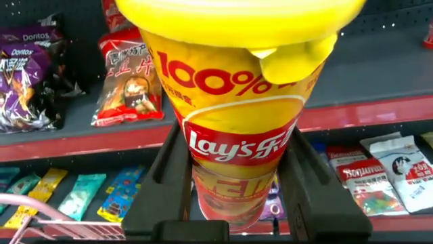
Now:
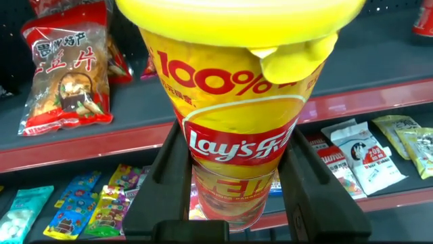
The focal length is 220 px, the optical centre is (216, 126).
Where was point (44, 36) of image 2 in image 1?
[115, 47]
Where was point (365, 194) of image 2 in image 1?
[407, 212]
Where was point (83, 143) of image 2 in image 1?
[139, 134]
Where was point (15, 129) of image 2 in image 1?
[88, 120]
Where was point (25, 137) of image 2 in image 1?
[95, 127]
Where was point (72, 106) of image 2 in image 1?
[133, 104]
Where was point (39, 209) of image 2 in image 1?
[94, 193]
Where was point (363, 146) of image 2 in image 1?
[407, 160]
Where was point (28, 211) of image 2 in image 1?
[85, 193]
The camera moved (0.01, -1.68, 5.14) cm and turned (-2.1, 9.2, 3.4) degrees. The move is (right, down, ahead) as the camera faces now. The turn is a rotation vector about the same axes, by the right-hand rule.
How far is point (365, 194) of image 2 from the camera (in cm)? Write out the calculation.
In image 1: (407, 212)
Lens distortion: small
Corrected for the turn = (407, 212) rotated by (2.1, -9.2, -3.4) degrees = (354, 185)
Disparity in x = 354 - 365 = -11 px
Pixels from centre = 354 - 216 = 138 px
Depth = (focal length * move right - pixels from centre * move ahead) / disparity = (220 * 0.01 - 138 * 5.14) / (-11) = (2.2 - 709.32) / (-11) = -707.12 / (-11) = 64.3 cm
